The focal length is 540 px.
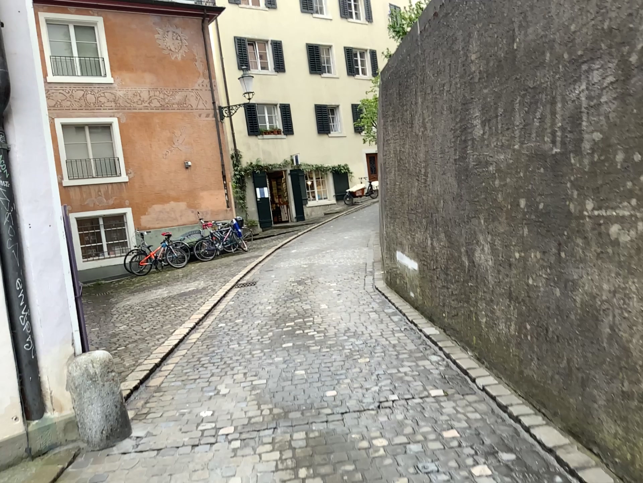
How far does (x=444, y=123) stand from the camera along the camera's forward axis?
454 cm

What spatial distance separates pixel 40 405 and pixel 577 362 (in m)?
3.00

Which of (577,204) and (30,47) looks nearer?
(577,204)

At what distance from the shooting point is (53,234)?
3.28 metres

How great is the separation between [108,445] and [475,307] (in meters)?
2.69

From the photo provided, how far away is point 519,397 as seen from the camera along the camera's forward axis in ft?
10.9

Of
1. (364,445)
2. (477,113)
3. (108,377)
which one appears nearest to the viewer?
(364,445)

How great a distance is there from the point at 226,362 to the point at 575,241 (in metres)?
3.22

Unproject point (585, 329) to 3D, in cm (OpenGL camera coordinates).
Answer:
(131, -43, -260)

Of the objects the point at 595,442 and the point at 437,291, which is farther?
the point at 437,291

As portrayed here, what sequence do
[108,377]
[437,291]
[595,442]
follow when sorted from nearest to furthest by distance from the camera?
[595,442] < [108,377] < [437,291]

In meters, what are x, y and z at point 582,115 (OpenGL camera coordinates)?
(1.28, 0.61, -2.58)

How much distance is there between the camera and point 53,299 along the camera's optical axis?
325cm

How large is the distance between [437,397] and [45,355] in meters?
2.52

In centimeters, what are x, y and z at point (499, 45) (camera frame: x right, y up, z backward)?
(119, 127, -346)

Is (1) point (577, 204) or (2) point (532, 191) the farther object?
(2) point (532, 191)

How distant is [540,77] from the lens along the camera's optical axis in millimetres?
2973

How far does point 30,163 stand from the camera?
317 cm

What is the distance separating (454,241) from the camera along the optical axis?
4426 millimetres

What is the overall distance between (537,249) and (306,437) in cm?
176

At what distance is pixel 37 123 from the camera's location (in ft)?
10.4

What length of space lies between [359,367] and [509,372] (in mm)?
1330

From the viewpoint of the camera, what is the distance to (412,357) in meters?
4.50
